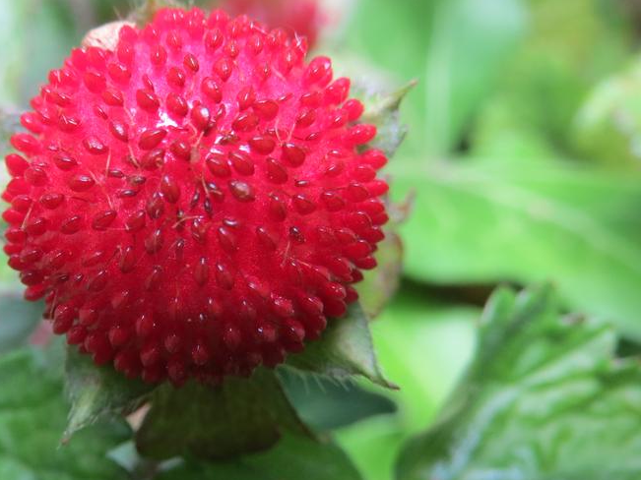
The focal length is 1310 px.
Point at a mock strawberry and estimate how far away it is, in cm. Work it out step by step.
Location: (194, 197)
Opposite edges: (14, 268), (371, 126)
Apparent span = sqrt((371 - 14)**2 + (268 - 126)**2) = 384 px
Real span ~ 1.2 cm
Distance from the camera = focal length * real span / apparent span = 1310 * 1.2 / 384 = 4.1 cm
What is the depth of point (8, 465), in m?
0.047
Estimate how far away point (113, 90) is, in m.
0.042
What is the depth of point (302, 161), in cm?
4.1
